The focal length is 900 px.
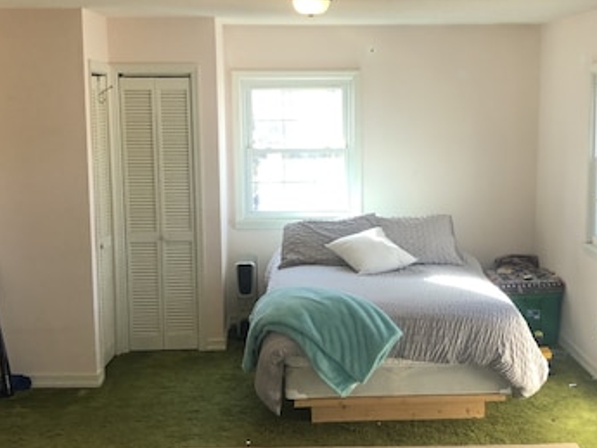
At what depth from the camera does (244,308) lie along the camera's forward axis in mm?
6904

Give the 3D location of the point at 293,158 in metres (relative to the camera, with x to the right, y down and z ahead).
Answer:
(-0.04, -0.52, 7.11)

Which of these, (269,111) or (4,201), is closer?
(4,201)

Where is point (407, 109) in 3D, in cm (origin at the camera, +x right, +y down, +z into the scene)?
(85, -89, 703)

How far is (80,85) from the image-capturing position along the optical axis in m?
5.59

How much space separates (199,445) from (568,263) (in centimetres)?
302

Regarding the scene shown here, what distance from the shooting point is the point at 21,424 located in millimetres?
5174

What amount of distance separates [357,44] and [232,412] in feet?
10.2

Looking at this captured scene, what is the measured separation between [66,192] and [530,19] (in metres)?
3.48

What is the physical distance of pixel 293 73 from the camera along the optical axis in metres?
6.95

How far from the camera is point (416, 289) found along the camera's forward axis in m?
5.48

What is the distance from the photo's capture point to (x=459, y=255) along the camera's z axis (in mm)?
6538

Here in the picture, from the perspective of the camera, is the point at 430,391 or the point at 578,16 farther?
the point at 578,16

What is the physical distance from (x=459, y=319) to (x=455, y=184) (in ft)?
7.60

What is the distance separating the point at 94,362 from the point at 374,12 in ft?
9.44

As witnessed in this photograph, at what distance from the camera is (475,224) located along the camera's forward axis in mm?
7139

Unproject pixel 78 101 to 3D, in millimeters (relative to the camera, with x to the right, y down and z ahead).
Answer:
(-1351, -757, 5596)

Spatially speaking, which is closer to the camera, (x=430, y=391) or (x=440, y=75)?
(x=430, y=391)

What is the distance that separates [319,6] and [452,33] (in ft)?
8.19

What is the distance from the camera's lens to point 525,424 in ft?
16.6

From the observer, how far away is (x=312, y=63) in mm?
6968
